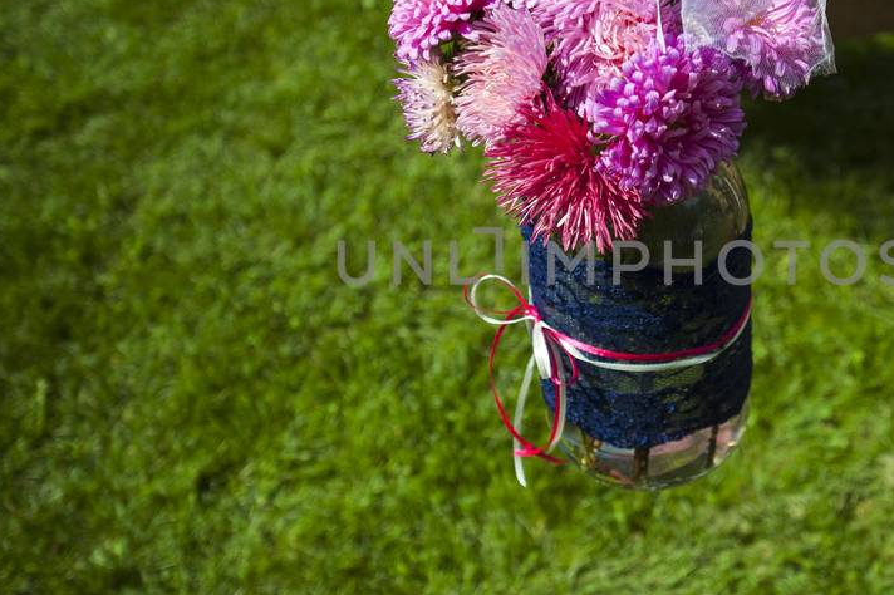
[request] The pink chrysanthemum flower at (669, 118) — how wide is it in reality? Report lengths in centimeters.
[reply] Measured across, the pink chrysanthemum flower at (669, 118) comes to 7.3cm.
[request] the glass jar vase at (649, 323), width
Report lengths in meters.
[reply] Measured across, the glass jar vase at (649, 323) comes to 0.118m.
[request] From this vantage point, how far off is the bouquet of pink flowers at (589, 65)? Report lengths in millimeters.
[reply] Looking through the camera, the bouquet of pink flowers at (589, 65) is about 938mm away.
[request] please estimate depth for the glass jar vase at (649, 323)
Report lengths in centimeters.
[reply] The glass jar vase at (649, 323) sits 101.6cm from the camera.
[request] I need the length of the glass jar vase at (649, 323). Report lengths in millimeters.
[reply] Lengthwise, the glass jar vase at (649, 323) comes in at around 175mm.
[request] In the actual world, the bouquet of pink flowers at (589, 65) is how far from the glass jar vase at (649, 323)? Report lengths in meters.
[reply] Measured point to point, the bouquet of pink flowers at (589, 65) and the glass jar vase at (649, 323) are 0.150m apart.
